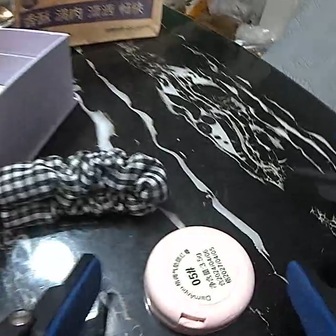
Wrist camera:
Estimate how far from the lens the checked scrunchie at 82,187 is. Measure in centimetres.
approximately 14.0 cm
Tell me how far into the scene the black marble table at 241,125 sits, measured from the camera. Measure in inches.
approximately 8.7 in
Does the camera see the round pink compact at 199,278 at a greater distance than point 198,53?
no
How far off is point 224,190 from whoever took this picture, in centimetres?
approximately 17.7 cm
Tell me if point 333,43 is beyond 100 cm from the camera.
no
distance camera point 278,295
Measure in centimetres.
approximately 13.5 cm
